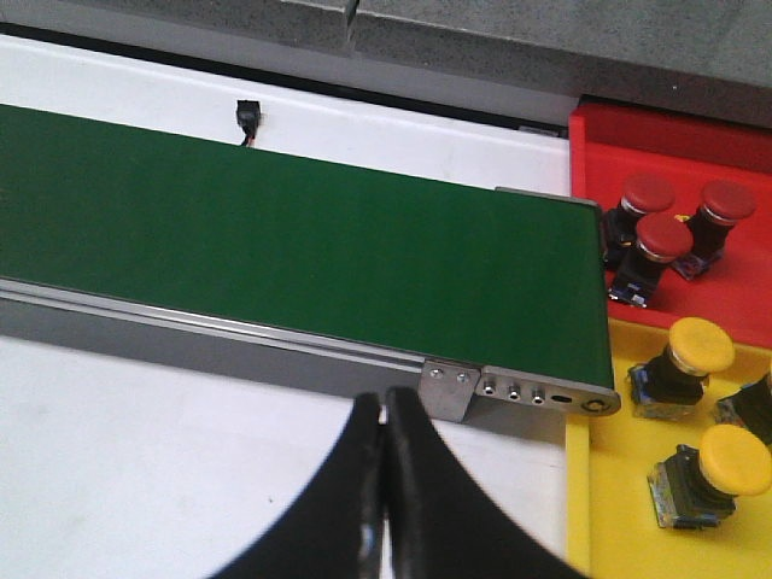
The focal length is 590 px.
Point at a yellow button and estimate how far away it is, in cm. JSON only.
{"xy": [736, 461], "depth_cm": 30.9}
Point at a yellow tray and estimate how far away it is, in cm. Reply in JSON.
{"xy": [615, 542], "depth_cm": 35.3}
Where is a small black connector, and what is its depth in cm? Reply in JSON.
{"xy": [247, 111], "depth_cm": 55.3}
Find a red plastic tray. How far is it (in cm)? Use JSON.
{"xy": [618, 141], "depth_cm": 57.5}
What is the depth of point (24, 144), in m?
0.431
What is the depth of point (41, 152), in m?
0.426
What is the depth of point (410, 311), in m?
0.362
